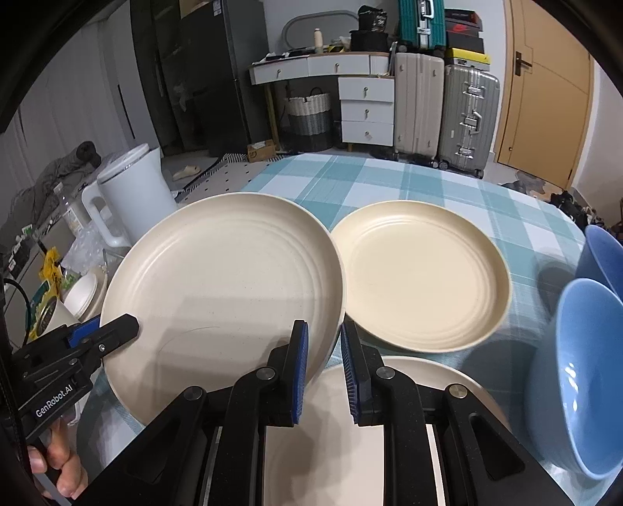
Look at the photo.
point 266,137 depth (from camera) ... 185.2 cm
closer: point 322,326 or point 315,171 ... Point 322,326
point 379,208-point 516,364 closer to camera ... Point 516,364
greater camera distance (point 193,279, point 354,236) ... Point 354,236
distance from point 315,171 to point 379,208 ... 20.0 cm
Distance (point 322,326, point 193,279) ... 11.8 cm
